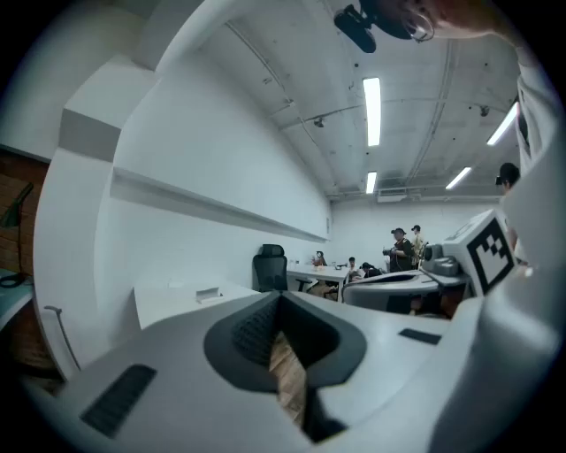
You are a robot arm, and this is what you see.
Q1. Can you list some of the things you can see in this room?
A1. Office chair, white tables, ceiling lights, people, black-and-white marker

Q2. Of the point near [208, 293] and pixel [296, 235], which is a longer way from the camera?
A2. Pixel [296, 235].

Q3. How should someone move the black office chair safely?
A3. Hold it firmly by the backrest and roll or slide it slowly, keeping clear of the tables and people.

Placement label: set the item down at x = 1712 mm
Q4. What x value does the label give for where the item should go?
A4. The label gives an x value of 1712 mm.

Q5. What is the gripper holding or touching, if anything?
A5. Something brownish shows between the dark jaws, but it isn't clear whether they are gripping it.

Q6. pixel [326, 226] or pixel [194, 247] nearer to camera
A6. Pixel [194, 247].

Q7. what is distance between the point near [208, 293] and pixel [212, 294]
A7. 3 cm.

